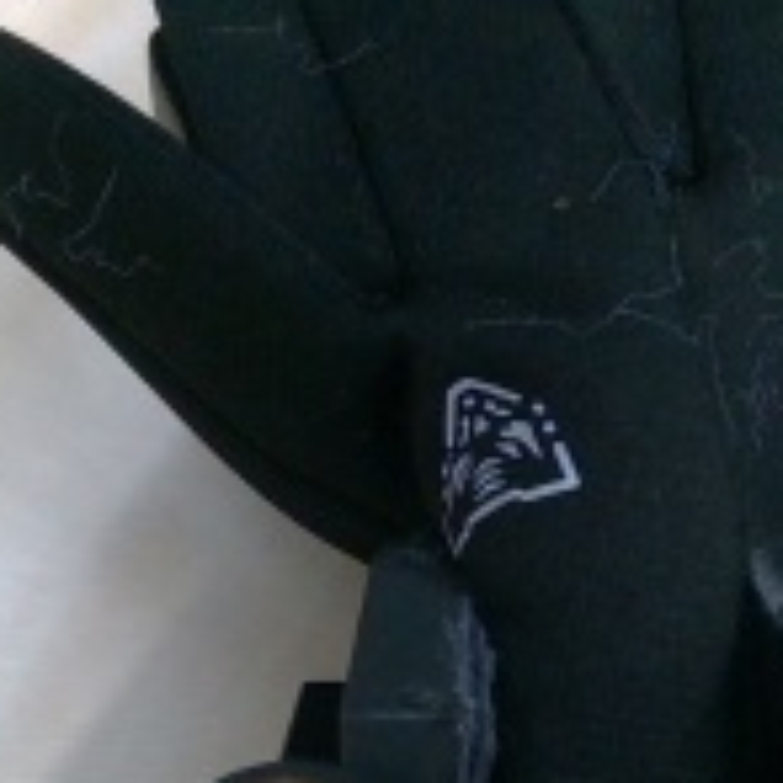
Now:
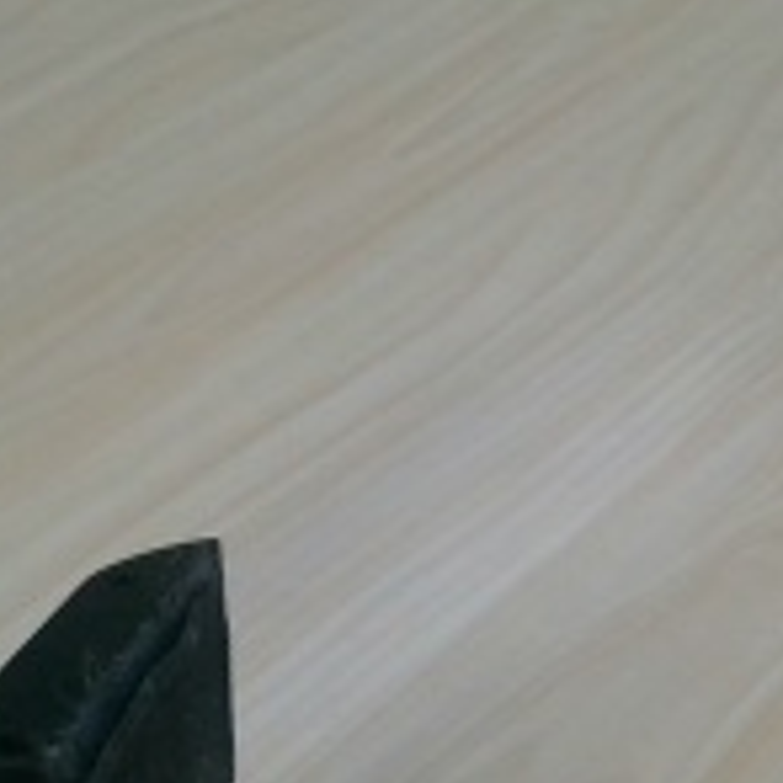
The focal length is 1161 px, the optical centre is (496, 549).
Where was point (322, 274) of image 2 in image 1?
out of view
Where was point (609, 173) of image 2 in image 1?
out of view
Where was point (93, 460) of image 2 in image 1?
out of view
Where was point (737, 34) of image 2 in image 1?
out of view
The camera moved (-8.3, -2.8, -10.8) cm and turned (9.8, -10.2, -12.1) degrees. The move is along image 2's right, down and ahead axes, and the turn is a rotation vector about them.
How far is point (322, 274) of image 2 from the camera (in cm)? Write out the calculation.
Same point in image 1: out of view, so can't triangulate
Depth by eye: about 34.0 cm
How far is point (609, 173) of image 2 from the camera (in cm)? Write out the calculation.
Same point in image 1: out of view, so can't triangulate
Depth by eye: about 37.3 cm
